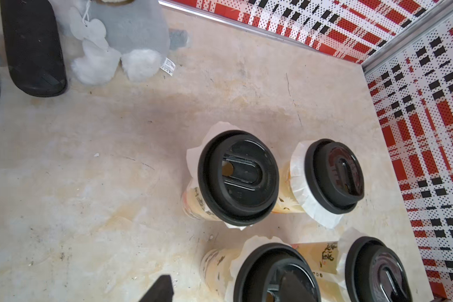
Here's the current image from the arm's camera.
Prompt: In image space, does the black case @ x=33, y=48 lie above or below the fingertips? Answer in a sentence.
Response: The black case @ x=33, y=48 appears above the fingertips in the picture.

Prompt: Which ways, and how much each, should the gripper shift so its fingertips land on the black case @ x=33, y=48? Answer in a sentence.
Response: Along the gripper's own axes, the black case @ x=33, y=48 is offset from the fingertips by 26.9 centimetres left, 10.9 centimetres up and 25.8 centimetres forward.

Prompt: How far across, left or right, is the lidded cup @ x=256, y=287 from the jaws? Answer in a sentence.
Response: Lining my fingers up with the lidded cup @ x=256, y=287 takes a sideways move of 2.6 centimetres right.

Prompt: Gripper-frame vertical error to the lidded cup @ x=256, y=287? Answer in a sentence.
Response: To bring the jaws onto the lidded cup @ x=256, y=287 vertically in the wrist view, the gripper should travel 6.2 centimetres down.

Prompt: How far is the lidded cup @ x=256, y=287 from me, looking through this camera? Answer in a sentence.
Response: Measured from the camera, the lidded cup @ x=256, y=287 is 16.0 centimetres away.

